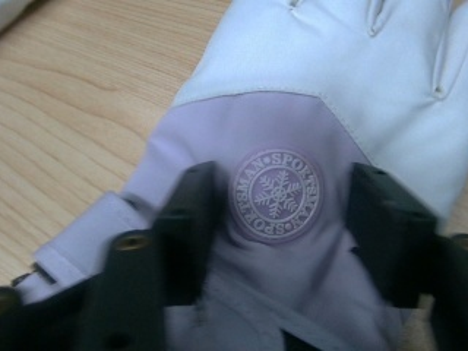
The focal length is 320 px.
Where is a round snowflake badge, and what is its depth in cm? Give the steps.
Pixel: (277, 195)
Opposite edges: (276, 151), (276, 242)
Span in the image = 242 - 151 = 91 px
Actual span ≈ 2.6 cm
Distance from the camera = focal length · actual span / span in the image = 320 · 2.6 / 91 = 9.1 cm
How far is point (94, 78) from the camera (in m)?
0.164
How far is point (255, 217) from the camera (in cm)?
9.3
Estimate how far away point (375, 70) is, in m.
0.098
